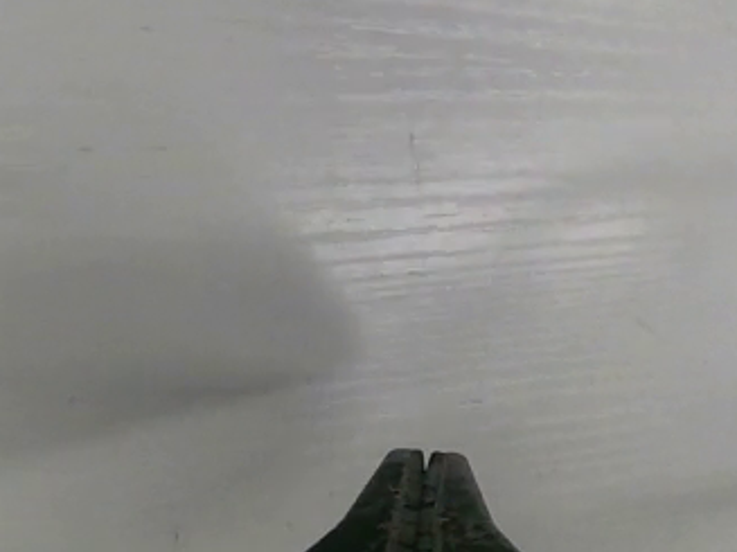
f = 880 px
The point at <327, 154> lies at roughly 15.5 cm from the camera.
Relative to the camera, the point at <251, 354> sits at a depth of 16.4 cm.
The estimated depth of the point at <145, 336> from the camera is 15.7 cm.
The point at <490, 5> lies at a distance from the point at <145, 336> of about 8.2 cm.
The point at <138, 386> is at a depth of 16.0 cm.
The range from the camera to the point at <490, 5> is 15.4 cm.
